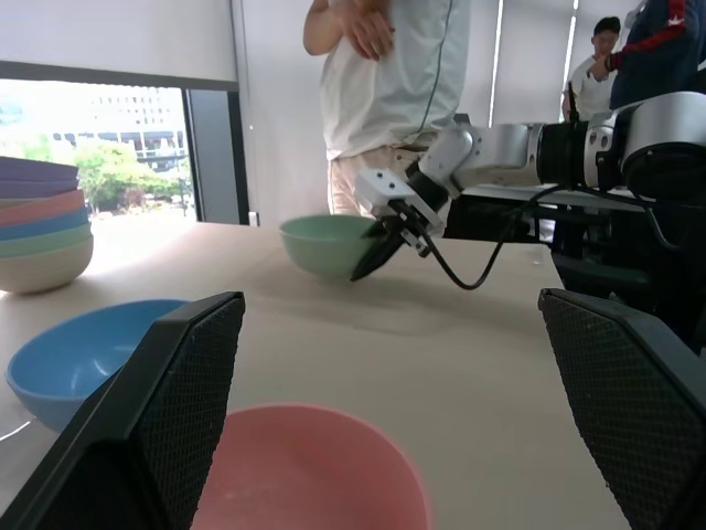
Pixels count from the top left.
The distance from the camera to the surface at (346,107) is 38.2 inches.
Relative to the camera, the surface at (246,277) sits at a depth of 21.6 inches.
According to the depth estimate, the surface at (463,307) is 17.9 inches from the camera.
